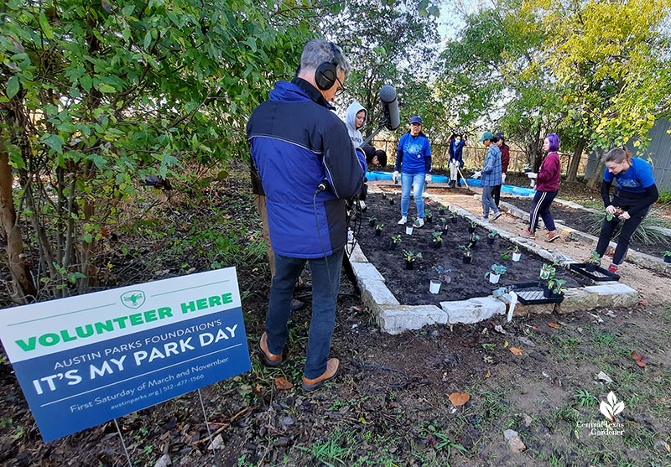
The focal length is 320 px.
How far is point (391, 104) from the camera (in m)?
2.572
